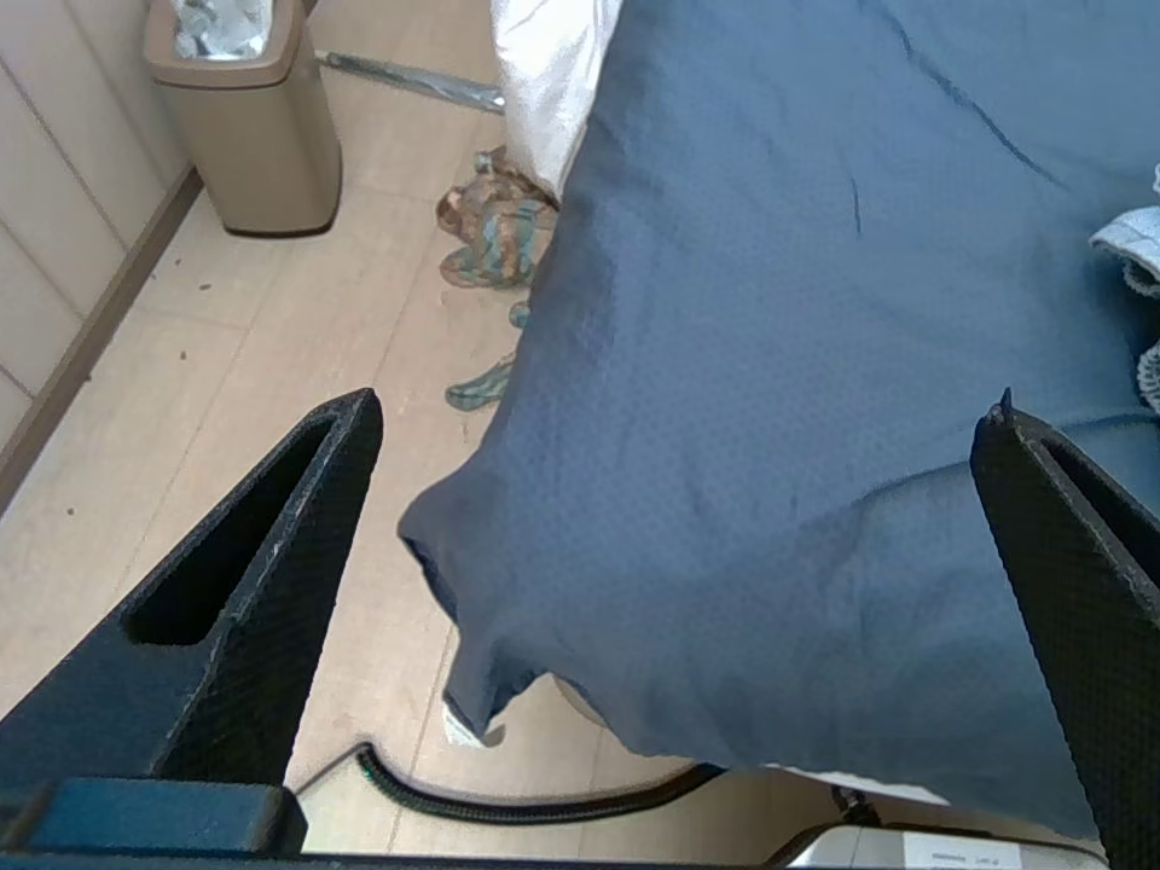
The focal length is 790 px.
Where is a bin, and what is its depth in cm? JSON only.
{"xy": [245, 104], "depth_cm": 100.4}
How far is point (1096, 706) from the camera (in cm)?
9.3
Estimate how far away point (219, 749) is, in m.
0.08
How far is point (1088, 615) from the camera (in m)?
0.09
